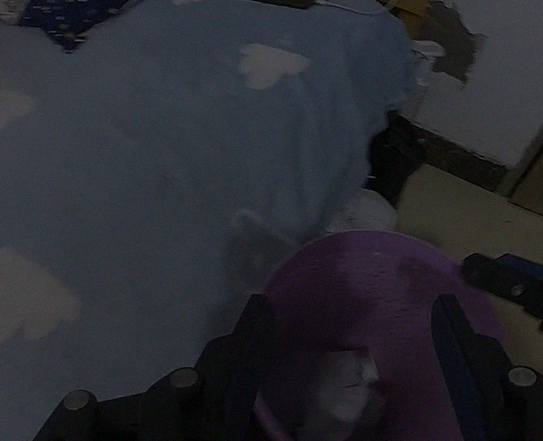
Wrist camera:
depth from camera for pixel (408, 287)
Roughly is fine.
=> The picture puts pixel (408, 287) at a depth of 34 centimetres.
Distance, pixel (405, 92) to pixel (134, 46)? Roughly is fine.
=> The Euclidean distance from pixel (405, 92) to pixel (134, 46) measures 43 centimetres.
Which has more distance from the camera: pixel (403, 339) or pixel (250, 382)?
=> Of the two, pixel (250, 382) and pixel (403, 339), the farther is pixel (403, 339).
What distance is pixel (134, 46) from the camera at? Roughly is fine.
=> The camera's distance to pixel (134, 46) comes out to 48 centimetres.
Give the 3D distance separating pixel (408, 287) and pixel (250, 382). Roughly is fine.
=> Pixel (408, 287) and pixel (250, 382) are 29 centimetres apart.
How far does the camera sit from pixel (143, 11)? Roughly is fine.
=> Pixel (143, 11) is at a depth of 55 centimetres.
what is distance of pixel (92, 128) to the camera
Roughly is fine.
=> Pixel (92, 128) appears at a camera distance of 37 centimetres.
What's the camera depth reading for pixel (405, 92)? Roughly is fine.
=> The picture puts pixel (405, 92) at a depth of 57 centimetres.
